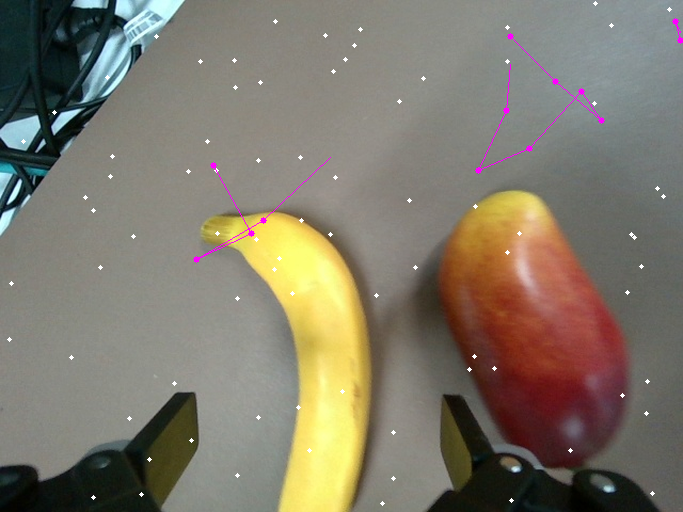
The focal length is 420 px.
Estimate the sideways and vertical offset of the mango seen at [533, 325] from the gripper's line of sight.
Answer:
The move is 84mm to the right and 37mm up.
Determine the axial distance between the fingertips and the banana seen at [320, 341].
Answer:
36mm ahead.
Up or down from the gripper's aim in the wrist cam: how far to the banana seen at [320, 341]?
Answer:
The banana seen at [320, 341] is 20mm up.
